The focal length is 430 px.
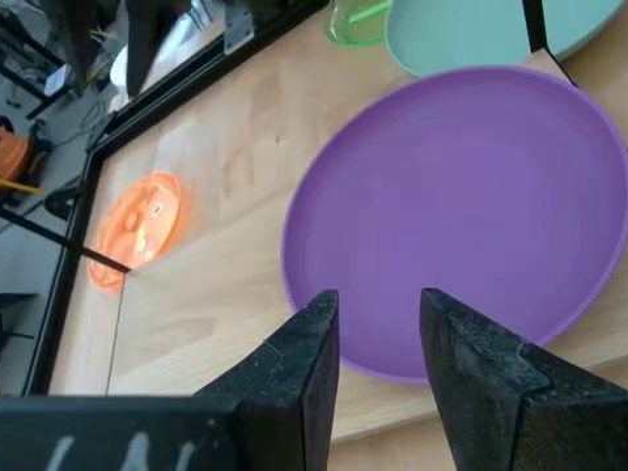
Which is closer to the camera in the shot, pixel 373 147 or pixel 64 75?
pixel 373 147

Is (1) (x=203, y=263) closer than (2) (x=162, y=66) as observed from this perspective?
Yes

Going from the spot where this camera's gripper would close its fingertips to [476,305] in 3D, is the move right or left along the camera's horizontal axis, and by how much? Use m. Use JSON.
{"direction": "right", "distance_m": 0.069}

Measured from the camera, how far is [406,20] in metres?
0.391

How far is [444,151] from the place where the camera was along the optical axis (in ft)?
0.885

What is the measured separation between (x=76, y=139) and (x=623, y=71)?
12.274ft

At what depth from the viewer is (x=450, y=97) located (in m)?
0.267

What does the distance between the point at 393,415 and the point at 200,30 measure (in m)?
0.682

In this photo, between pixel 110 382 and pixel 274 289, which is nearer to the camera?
pixel 274 289

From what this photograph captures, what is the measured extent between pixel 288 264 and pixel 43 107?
4460mm

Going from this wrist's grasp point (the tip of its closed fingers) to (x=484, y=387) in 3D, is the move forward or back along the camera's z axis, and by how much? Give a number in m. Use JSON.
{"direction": "back", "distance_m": 0.041}

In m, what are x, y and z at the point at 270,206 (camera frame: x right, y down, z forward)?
(-0.035, -0.024, 0.351)

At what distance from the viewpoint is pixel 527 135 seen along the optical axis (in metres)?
0.232

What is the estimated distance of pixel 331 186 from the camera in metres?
0.298

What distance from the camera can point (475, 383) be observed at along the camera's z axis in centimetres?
7.0

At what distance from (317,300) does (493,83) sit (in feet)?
0.697

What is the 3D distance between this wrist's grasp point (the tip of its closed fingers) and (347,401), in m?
0.148

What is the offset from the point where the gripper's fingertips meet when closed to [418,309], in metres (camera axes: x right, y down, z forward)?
(0.042, 0.021, 0.127)

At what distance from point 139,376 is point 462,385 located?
1.076ft

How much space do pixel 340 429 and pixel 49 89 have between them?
454.5 cm

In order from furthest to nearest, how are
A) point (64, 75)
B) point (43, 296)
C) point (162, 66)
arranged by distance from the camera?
point (64, 75)
point (43, 296)
point (162, 66)

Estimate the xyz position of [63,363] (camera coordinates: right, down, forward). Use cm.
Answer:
(-28.3, 14.5, 49.5)

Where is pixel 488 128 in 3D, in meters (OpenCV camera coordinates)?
(0.106, -0.065, 0.251)

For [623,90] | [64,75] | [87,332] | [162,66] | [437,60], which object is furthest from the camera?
[64,75]

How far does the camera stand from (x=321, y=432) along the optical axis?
0.079 m

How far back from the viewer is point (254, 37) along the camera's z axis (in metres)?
0.567

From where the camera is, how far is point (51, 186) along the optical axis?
320.0cm
